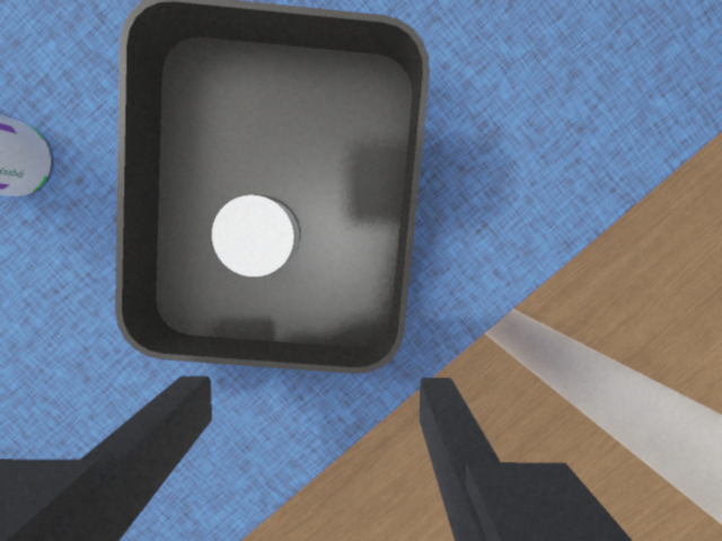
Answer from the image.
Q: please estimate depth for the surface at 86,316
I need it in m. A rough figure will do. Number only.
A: 0.30
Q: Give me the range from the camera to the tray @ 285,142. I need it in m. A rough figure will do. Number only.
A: 0.29
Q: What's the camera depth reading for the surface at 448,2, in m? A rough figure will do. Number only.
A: 0.28
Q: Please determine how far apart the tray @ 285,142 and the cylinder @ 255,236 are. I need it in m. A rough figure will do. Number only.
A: 0.08
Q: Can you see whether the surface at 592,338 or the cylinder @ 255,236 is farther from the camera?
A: surface at 592,338
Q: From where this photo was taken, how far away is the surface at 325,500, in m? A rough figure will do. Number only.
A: 1.21
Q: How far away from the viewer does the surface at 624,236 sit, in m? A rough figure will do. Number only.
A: 1.14
